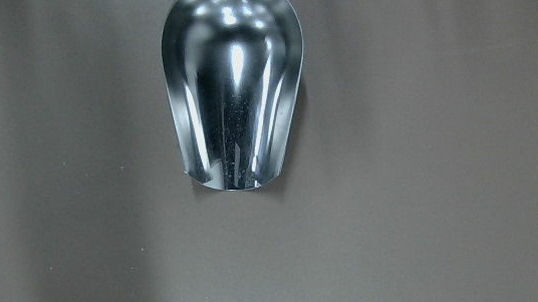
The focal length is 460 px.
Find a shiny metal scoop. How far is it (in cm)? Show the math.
Location: (231, 39)
Edge pixels: (165, 70), (300, 70)
Span in pixels = 300 - 165 = 135 px
True span ~ 9.2 cm
Depth = focal length * true span / span in pixels = 460 * 9.2 / 135 = 31.3 cm
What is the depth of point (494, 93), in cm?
35.4
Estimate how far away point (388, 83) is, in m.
0.352
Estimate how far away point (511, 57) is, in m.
0.354
